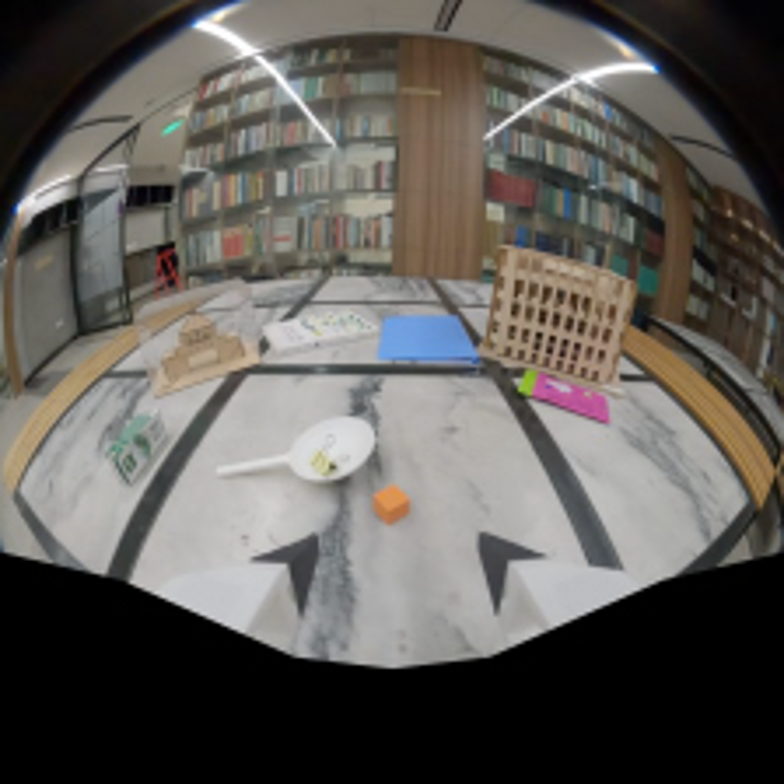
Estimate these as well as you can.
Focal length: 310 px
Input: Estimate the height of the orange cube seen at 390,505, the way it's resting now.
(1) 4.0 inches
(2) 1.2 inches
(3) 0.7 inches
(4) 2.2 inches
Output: (2) 1.2 inches
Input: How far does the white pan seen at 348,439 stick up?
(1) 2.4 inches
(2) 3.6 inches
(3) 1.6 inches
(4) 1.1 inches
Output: (3) 1.6 inches
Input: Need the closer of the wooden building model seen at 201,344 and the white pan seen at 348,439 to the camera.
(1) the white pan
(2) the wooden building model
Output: (1) the white pan
